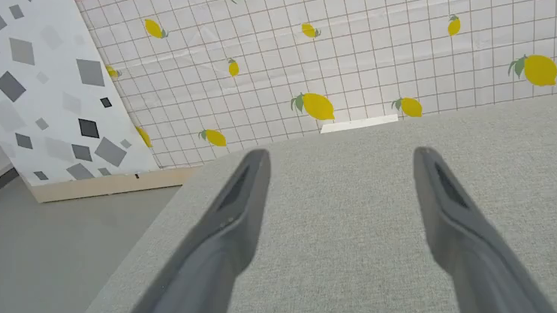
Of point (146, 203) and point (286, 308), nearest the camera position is point (286, 308).
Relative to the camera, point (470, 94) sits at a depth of 34.4 inches.
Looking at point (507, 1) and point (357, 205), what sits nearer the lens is point (357, 205).
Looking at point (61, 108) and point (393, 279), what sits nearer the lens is point (393, 279).
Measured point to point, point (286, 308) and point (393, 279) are 3.2 inches apart.
